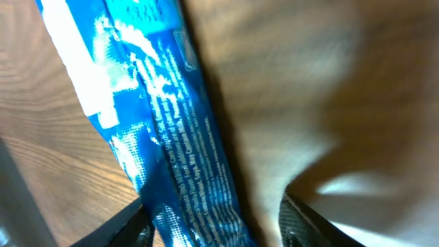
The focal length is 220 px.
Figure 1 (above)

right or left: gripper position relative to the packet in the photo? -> Right
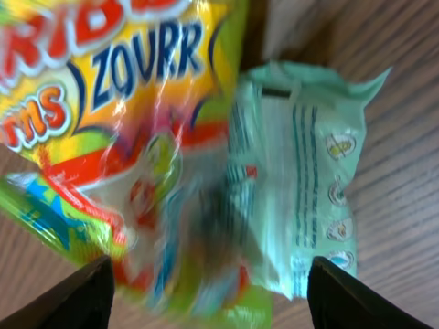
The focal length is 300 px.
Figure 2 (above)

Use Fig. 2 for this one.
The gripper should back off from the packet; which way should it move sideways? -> Left
